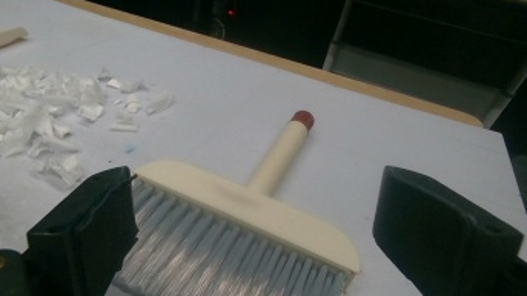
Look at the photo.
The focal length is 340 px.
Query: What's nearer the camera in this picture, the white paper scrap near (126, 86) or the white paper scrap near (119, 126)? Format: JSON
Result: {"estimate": "white paper scrap near (119, 126)"}
